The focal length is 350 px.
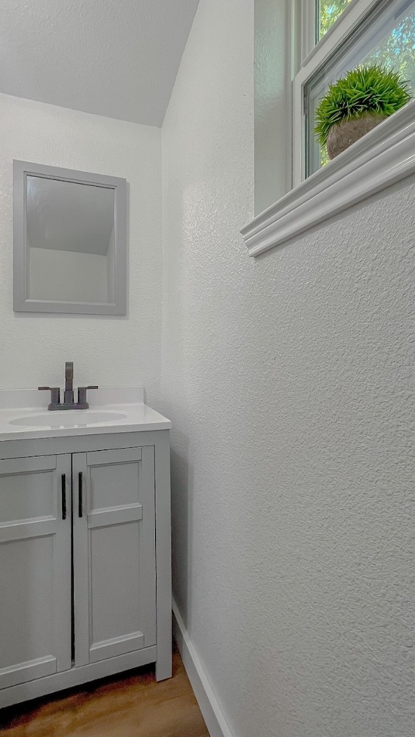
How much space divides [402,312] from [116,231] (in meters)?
1.50

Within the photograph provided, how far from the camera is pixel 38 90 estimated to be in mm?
1476

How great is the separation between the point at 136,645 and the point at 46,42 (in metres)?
2.18

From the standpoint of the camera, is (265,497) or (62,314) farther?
(62,314)

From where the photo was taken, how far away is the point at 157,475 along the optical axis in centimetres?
123

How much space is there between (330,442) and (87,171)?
1668 mm

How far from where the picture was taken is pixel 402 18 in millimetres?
613

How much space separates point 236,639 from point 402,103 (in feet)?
3.93

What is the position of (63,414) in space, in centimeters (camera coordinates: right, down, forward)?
(-61, 20, 147)

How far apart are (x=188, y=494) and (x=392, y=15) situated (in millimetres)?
1362

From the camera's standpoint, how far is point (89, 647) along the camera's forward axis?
45.1 inches

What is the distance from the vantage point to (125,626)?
119cm

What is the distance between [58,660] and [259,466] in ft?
3.11

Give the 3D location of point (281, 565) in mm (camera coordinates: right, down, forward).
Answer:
(149, 397, 731)

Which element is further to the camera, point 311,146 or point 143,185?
point 143,185

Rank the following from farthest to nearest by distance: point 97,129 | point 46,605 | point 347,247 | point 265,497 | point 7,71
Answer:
point 97,129 > point 7,71 > point 46,605 > point 265,497 > point 347,247

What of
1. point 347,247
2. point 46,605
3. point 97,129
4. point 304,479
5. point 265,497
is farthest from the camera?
point 97,129

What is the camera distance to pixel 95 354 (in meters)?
1.67

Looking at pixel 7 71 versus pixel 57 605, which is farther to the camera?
pixel 7 71

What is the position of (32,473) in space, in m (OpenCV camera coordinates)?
(-0.54, 0.32, 1.07)

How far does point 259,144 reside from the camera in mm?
834

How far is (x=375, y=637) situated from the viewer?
510 mm

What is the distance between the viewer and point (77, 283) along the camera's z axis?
1.62m
